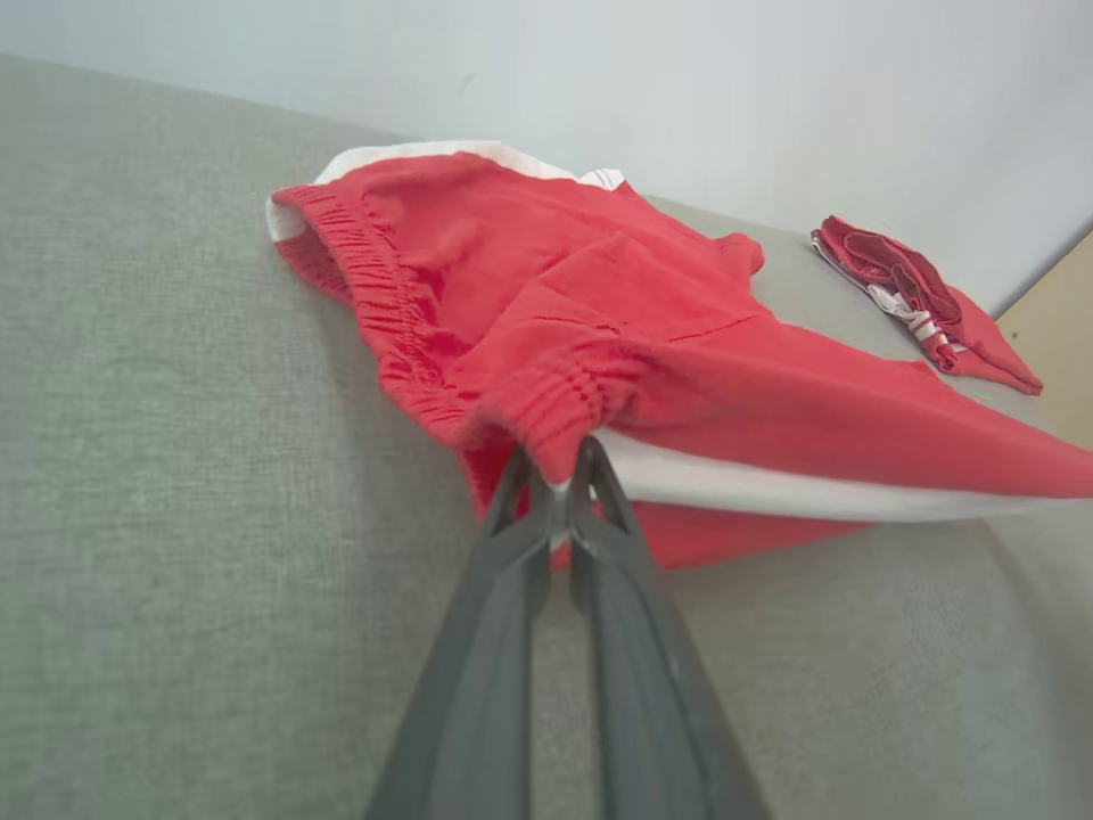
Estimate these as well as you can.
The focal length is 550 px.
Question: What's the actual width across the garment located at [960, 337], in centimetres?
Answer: 4.7 centimetres.

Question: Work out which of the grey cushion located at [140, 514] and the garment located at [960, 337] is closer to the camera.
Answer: The grey cushion.

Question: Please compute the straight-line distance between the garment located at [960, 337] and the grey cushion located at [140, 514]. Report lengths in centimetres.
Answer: 51.9 centimetres.

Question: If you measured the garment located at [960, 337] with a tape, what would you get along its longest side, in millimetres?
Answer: 208 millimetres.

